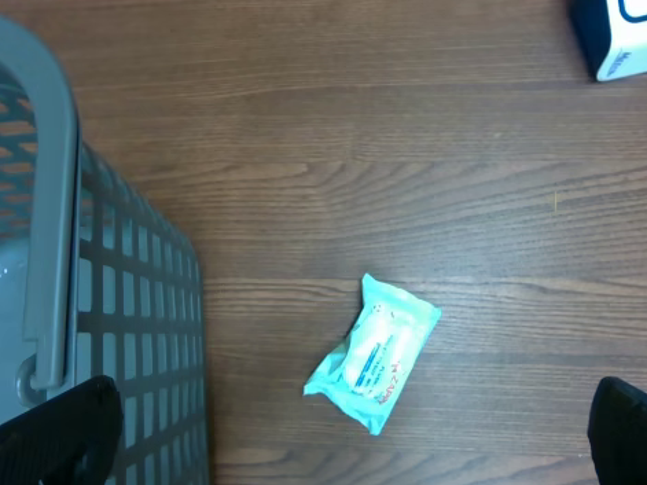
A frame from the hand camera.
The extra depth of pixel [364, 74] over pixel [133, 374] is 8.8 in.
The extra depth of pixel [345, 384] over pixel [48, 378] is 9.1 in.
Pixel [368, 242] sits 17.8 in from the camera.
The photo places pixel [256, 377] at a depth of 17.2 in.
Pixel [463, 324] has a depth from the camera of 16.7 in.
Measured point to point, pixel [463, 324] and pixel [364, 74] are 11.3 in apart.
